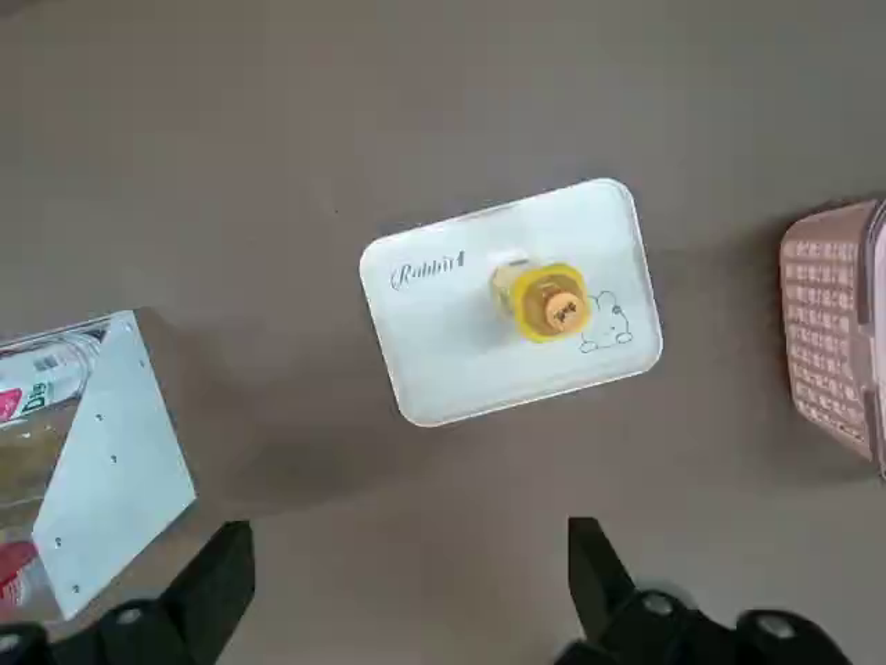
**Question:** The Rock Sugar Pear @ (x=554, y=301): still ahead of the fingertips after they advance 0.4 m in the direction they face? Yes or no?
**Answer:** No

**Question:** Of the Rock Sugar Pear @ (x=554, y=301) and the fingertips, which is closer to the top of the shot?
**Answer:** The Rock Sugar Pear @ (x=554, y=301)

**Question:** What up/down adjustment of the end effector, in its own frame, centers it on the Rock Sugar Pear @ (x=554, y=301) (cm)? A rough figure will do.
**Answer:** 5 up

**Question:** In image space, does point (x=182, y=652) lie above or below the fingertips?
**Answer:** Below

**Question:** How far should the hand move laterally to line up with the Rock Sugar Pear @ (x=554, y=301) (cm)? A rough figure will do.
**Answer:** 9 right

